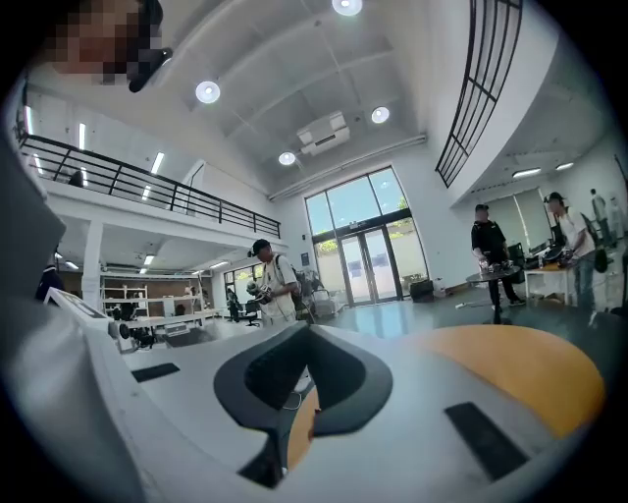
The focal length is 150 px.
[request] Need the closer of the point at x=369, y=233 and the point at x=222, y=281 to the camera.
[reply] The point at x=369, y=233 is nearer the lens.
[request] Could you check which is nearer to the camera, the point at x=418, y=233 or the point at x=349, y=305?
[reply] It looks like the point at x=418, y=233 is nearer.
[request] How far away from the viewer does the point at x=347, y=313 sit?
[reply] About 4.02 meters from the camera.
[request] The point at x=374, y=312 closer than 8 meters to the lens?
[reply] Yes.
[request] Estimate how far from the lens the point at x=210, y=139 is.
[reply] It's roughly 3.72 meters from the lens.
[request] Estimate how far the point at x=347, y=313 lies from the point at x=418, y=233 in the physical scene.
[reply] My estimate is 3.21 meters.
